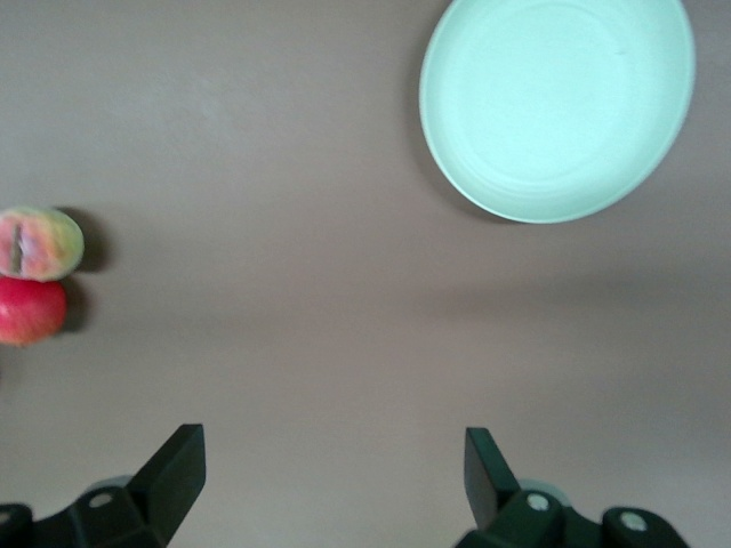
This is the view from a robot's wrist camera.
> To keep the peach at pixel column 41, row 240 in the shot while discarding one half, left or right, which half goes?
Right.
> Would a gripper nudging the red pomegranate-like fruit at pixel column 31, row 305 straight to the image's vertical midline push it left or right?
Right.
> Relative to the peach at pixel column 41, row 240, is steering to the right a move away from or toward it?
Away from.
